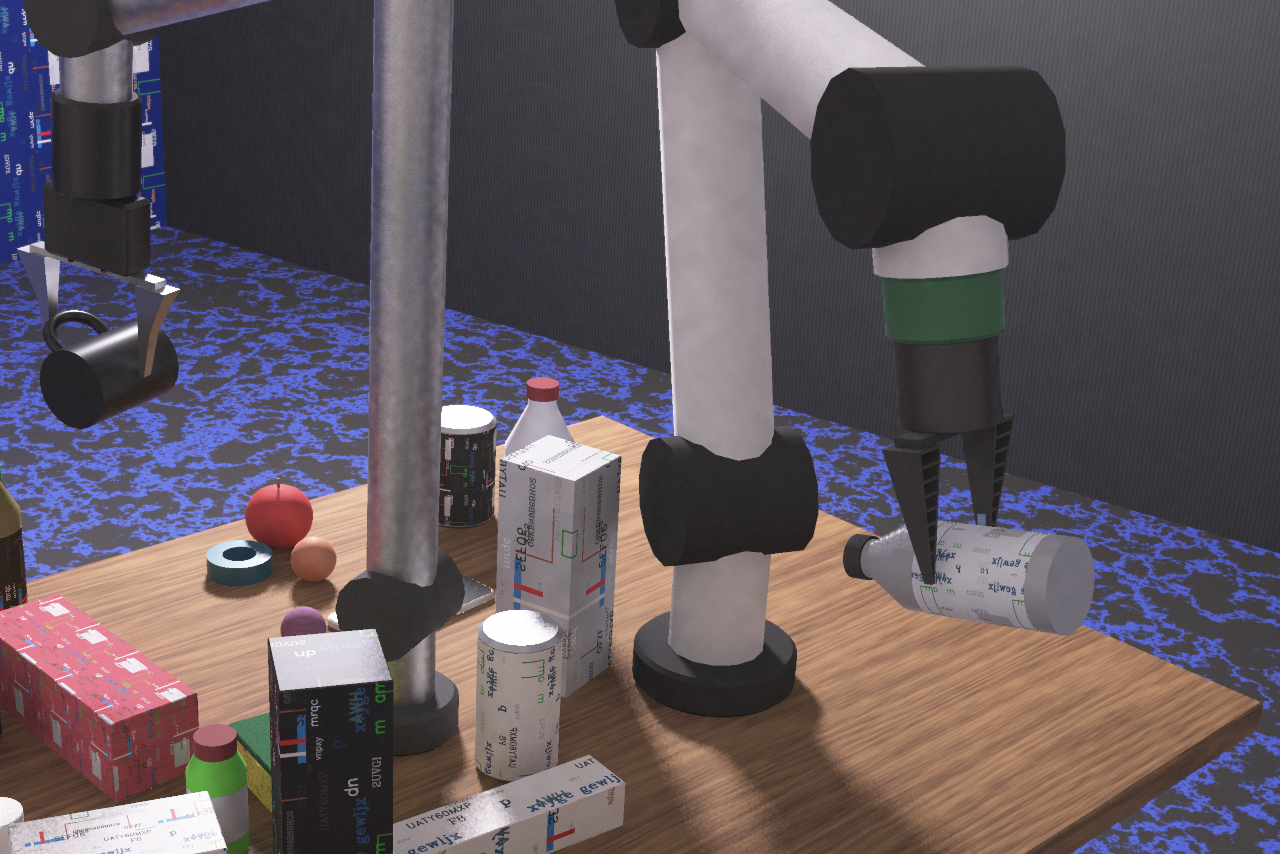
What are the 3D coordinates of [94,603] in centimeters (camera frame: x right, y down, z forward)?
(-49.9, 16.1, 163.7)

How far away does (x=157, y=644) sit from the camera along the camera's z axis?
5.157 ft

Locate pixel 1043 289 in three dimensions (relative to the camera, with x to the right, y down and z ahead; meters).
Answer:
(0.885, -0.302, 3.924)

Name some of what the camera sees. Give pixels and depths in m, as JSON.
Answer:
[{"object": "can", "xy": [517, 694], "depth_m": 1.363}]

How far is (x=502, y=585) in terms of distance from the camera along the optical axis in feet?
4.99

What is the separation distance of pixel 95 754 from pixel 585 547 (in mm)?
418

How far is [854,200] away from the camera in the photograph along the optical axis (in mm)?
1085

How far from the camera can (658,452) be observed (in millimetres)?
1482

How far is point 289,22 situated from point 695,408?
12.918 ft

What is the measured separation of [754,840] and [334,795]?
13.98 inches

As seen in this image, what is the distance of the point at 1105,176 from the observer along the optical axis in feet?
12.37

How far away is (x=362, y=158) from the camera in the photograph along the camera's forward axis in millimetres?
5059

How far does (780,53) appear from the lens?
1225 mm

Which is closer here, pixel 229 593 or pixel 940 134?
pixel 940 134

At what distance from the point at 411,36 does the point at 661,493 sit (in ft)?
1.47

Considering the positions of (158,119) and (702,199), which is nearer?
(702,199)

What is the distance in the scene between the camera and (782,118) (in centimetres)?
420.3

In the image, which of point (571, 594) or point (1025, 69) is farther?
point (571, 594)
